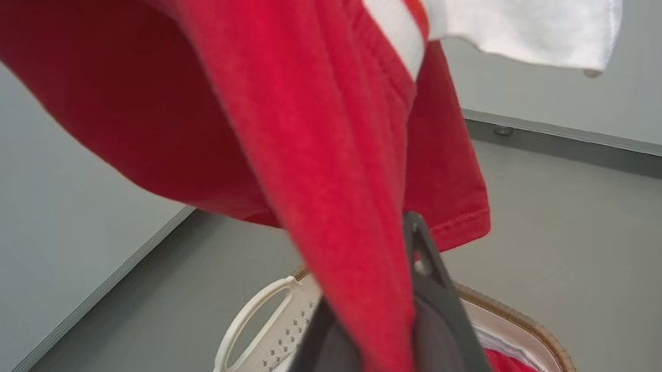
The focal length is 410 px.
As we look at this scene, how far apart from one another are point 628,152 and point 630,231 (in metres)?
0.173

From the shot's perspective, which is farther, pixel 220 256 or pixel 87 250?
pixel 220 256

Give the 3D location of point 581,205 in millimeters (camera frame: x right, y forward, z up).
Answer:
(380, 584, -30)

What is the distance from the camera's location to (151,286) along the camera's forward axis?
0.655 meters

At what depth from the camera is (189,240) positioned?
70.6 centimetres

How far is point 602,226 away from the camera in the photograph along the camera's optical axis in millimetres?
551

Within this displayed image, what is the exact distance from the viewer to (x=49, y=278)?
21.19 inches

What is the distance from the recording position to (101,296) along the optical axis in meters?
0.611

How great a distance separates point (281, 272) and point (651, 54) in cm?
58.5

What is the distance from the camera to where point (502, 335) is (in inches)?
14.35

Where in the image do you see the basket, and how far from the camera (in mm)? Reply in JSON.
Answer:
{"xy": [547, 348], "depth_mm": 320}

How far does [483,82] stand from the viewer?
2.101 ft

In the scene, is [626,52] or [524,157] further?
[524,157]

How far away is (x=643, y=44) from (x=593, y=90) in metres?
0.087

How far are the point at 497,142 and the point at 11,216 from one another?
70.5 cm

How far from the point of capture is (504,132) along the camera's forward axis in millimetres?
728

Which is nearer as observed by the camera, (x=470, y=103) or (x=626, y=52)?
(x=626, y=52)

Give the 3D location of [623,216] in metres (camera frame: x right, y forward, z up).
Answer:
(0.428, 0.555, -0.045)
